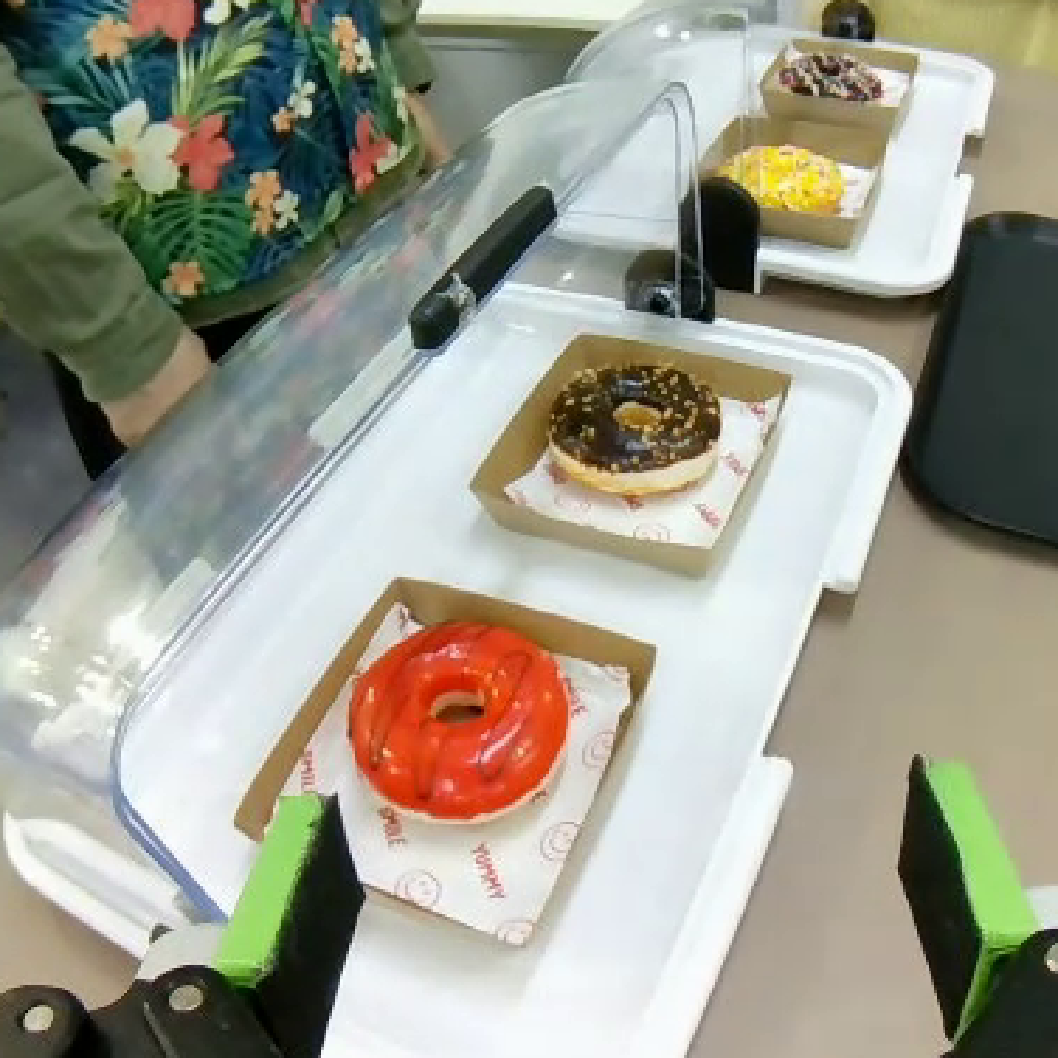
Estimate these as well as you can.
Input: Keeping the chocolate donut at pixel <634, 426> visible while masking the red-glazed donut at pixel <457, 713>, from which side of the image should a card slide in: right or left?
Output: left
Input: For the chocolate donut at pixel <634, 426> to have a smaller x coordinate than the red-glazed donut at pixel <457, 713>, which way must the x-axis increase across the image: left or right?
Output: left
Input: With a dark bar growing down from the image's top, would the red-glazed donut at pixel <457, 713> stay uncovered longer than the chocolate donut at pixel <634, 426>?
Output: yes
